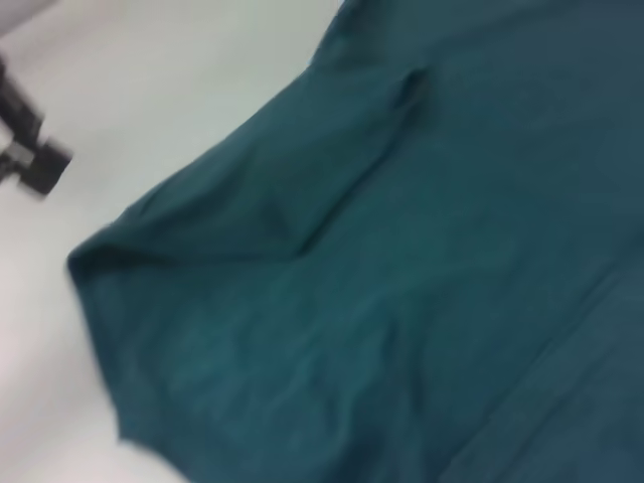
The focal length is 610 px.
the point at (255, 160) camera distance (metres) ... 0.42
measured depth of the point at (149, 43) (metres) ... 0.61
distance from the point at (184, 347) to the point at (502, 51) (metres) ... 0.32
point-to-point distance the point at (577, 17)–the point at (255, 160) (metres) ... 0.27
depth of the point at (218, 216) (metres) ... 0.42
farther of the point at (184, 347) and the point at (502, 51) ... point at (502, 51)
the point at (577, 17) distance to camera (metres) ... 0.47
